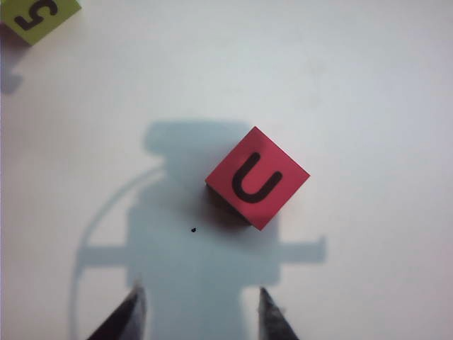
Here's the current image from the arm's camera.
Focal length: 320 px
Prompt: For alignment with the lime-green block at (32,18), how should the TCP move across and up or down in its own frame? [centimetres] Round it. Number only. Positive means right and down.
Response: (-14, -5)

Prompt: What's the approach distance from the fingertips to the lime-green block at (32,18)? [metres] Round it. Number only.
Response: 0.20

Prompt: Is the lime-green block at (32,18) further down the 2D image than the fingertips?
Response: no

